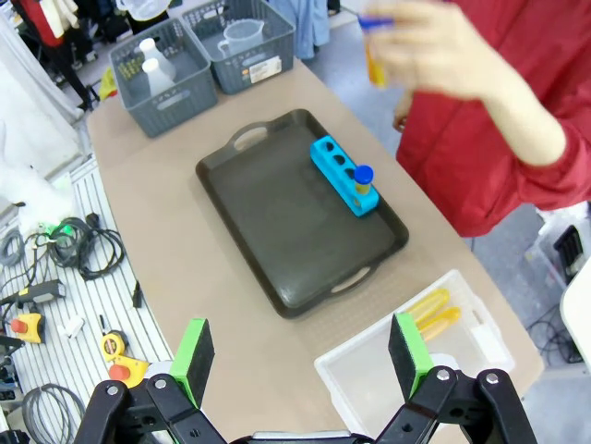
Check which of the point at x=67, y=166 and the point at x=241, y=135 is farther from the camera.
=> The point at x=67, y=166.
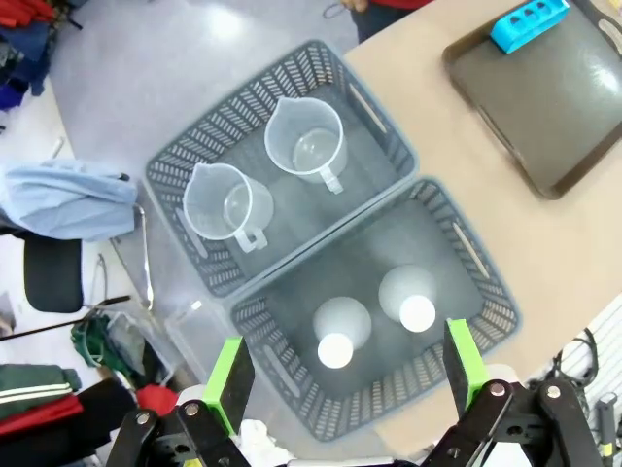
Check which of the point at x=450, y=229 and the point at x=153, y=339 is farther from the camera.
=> The point at x=153, y=339.
